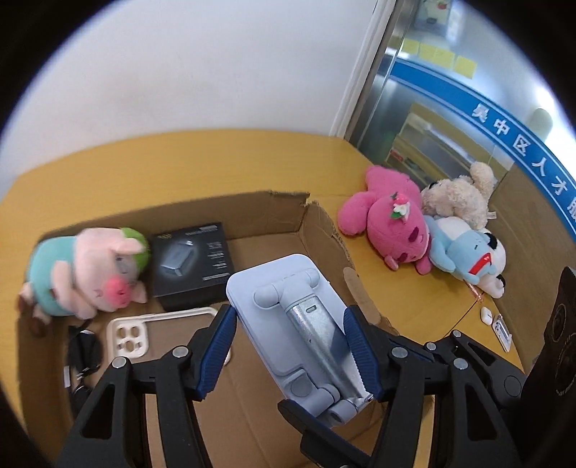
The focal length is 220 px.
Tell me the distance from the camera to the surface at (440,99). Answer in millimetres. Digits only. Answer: 457
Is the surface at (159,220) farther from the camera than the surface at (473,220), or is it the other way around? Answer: surface at (473,220)
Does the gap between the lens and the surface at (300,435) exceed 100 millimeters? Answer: Yep.
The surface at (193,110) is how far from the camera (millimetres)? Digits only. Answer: 533
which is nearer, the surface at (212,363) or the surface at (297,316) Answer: surface at (212,363)
